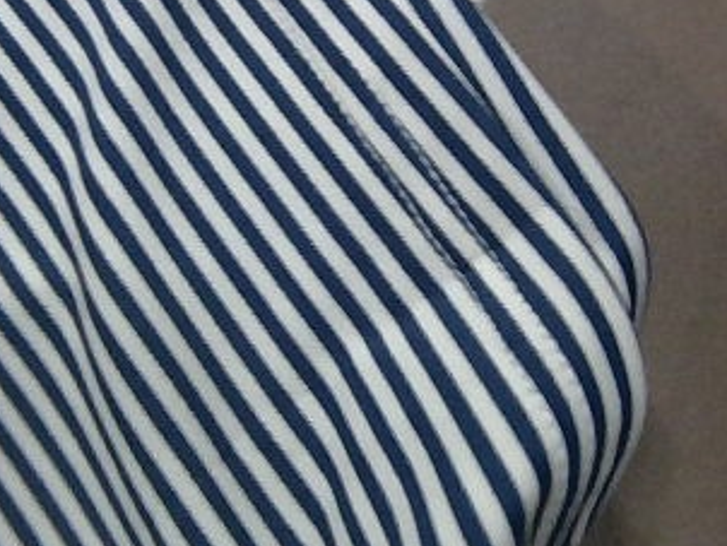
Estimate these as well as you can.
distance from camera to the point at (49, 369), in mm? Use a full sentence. The point at (49, 369) lies at roughly 202 mm from the camera.
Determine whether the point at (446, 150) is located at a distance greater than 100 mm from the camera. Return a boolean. true
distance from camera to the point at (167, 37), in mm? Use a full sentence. The point at (167, 37) appears at a camera distance of 215 mm.
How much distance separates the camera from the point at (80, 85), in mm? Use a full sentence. The distance from the camera to the point at (80, 85) is 214 mm.
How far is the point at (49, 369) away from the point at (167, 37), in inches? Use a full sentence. The point at (167, 37) lies at a distance from the point at (49, 369) of about 2.7 in.
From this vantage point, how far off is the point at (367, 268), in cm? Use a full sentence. Seen from the camera, the point at (367, 268) lies at a depth of 19.7 cm.
